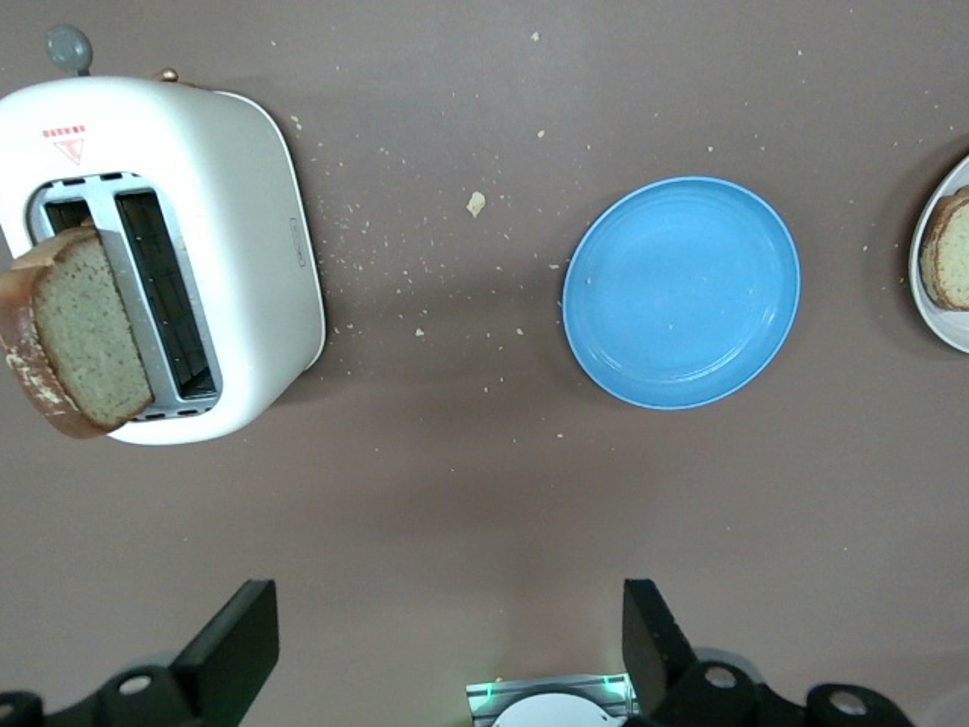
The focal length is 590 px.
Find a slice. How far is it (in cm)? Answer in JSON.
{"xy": [65, 326], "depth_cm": 30.3}
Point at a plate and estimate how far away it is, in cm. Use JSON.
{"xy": [682, 296], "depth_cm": 50.7}
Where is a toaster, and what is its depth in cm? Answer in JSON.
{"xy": [176, 167], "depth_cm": 32.5}
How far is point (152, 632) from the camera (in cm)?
64.3
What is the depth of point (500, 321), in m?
0.520
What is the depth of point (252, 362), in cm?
37.0
